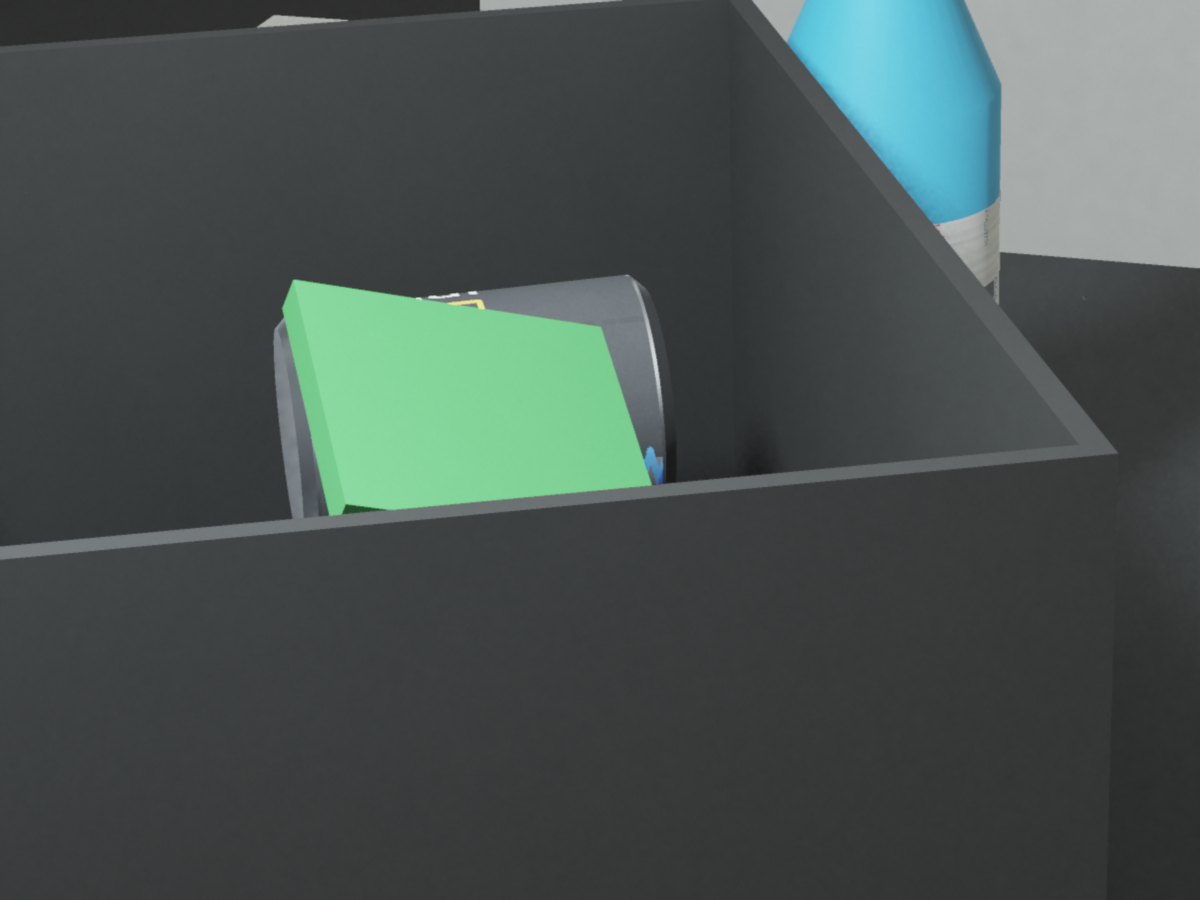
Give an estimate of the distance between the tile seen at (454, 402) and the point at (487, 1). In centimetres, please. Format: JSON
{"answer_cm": 160}

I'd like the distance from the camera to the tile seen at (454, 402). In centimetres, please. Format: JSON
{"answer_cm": 99}

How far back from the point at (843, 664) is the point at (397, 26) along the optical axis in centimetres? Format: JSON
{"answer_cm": 33}

